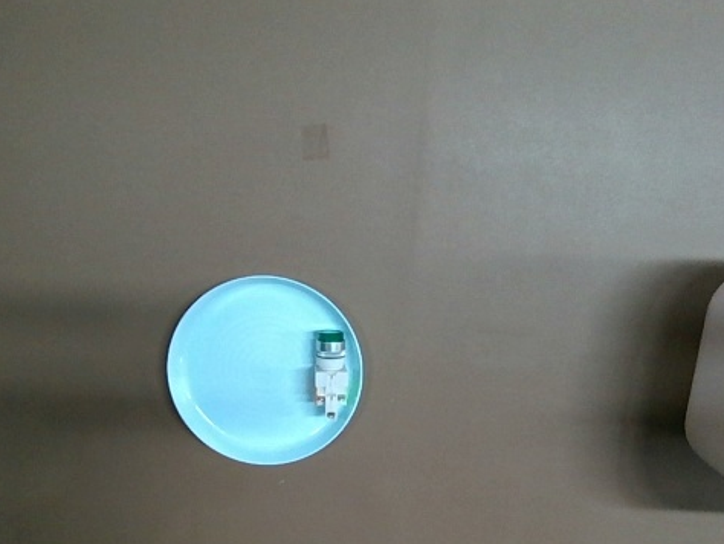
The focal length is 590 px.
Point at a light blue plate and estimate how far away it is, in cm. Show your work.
Pixel: (242, 347)
Edge pixels: (167, 369), (362, 369)
Span in pixels = 362 - 167 = 195 px
Real span ~ 18.6 cm
Depth = focal length * real span / span in pixels = 590 * 18.6 / 195 = 56.3 cm
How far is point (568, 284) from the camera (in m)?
0.56
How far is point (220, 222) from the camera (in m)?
0.55
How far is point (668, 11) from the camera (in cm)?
51.1
